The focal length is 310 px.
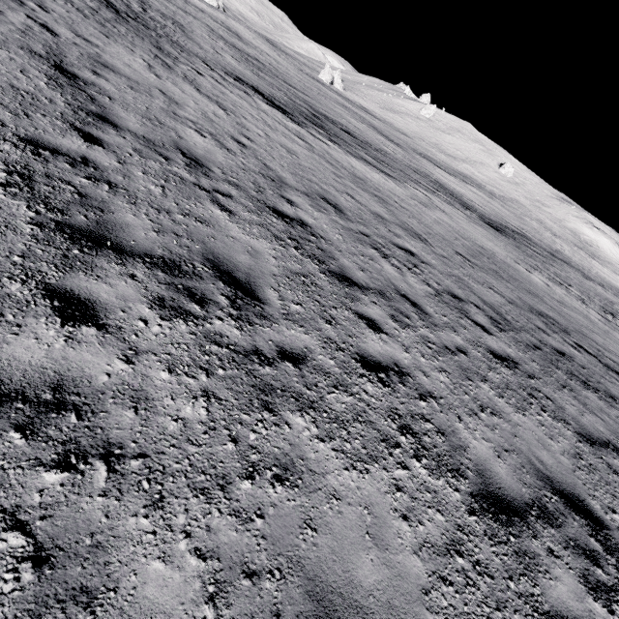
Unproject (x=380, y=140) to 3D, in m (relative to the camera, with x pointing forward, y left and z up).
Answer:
(34.94, -8.02, 19.05)

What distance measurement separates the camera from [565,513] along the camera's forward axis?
420 cm

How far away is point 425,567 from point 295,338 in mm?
2678

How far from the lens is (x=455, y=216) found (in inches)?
786

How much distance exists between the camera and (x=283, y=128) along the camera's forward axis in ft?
47.1

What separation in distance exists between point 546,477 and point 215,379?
16.5 feet

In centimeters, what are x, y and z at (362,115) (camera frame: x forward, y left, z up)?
(4862, -828, 3047)

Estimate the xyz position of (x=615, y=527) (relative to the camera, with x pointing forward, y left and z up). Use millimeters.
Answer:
(4496, -4447, -3168)

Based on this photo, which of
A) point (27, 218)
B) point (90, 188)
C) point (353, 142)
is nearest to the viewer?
point (27, 218)

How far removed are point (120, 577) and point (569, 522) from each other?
524 cm

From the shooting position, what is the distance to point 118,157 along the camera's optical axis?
5.37 meters

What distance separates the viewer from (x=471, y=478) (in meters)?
3.84

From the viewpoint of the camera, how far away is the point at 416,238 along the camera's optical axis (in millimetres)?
11164

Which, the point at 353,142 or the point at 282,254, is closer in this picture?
the point at 282,254

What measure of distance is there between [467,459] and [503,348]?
4.41 meters

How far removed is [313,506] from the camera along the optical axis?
2697 mm

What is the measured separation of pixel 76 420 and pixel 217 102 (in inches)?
513

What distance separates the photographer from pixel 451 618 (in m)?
2.57

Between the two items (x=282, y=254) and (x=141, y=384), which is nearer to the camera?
(x=141, y=384)

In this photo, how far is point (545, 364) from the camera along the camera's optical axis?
8070mm

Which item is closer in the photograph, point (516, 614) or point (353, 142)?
point (516, 614)

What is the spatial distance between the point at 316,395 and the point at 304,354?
0.60 m

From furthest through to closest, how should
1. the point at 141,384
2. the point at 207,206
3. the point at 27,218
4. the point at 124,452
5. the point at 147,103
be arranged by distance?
the point at 147,103
the point at 207,206
the point at 27,218
the point at 141,384
the point at 124,452
